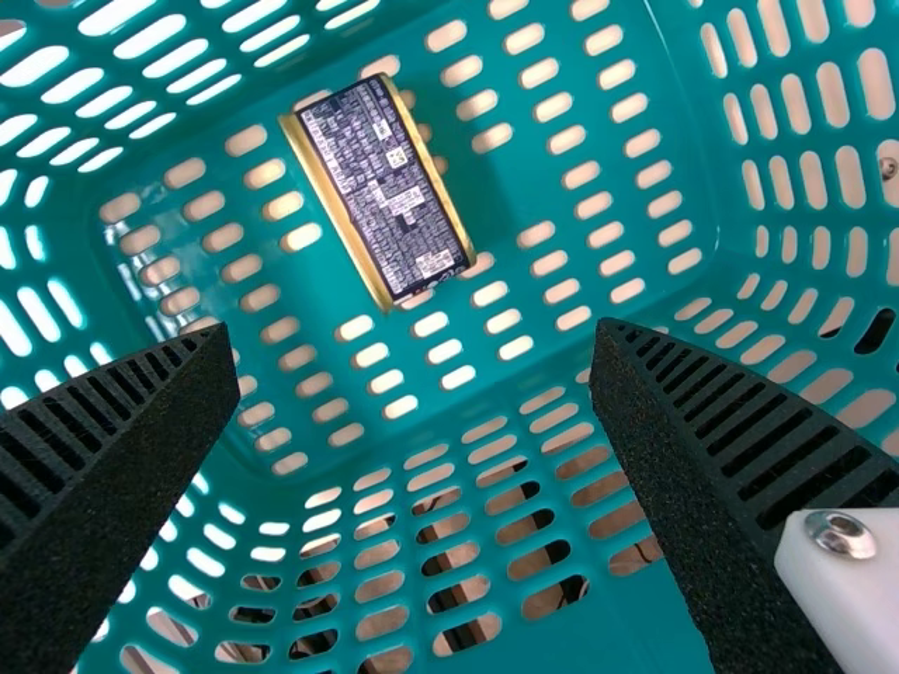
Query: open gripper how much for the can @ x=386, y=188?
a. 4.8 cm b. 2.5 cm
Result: a
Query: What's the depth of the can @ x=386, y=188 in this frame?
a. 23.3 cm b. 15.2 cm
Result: a
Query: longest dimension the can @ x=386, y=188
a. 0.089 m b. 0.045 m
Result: a
